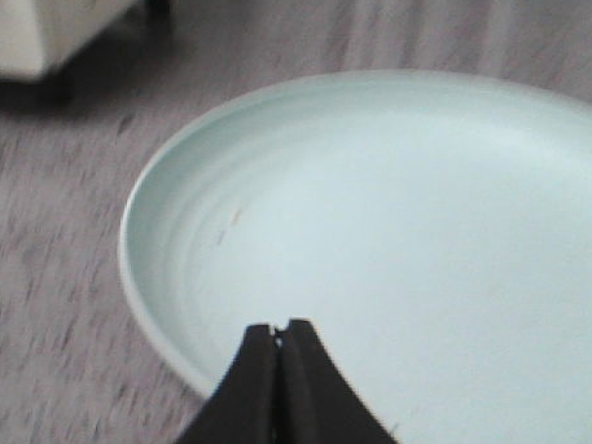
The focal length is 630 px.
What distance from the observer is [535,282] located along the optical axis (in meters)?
0.222

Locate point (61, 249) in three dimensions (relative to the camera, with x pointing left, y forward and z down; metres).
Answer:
(0.089, 0.240, 0.010)

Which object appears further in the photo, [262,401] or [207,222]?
[207,222]

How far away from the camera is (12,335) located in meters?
0.204

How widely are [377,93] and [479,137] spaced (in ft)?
0.167

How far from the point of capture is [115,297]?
8.61 inches

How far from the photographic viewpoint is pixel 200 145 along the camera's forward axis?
0.257 m

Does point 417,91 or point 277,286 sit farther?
point 417,91

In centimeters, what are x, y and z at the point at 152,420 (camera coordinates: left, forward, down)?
(4.0, 18.0, 5.5)

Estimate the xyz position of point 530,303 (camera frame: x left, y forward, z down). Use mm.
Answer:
(-78, 214, 27)

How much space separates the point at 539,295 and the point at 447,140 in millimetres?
97

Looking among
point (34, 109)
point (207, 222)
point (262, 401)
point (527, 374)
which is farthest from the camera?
point (34, 109)

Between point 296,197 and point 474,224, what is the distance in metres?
0.072

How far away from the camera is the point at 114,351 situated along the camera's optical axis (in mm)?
200

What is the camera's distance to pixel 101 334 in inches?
8.07

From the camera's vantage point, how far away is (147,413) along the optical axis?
18.2cm

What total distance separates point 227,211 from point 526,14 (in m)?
0.318

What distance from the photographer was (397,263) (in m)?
0.231

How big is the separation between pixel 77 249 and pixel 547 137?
0.200 m

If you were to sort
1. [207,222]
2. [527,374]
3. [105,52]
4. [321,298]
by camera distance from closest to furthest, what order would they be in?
[527,374]
[321,298]
[207,222]
[105,52]

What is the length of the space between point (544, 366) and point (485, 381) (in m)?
0.019

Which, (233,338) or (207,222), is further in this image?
(207,222)

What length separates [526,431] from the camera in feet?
0.576
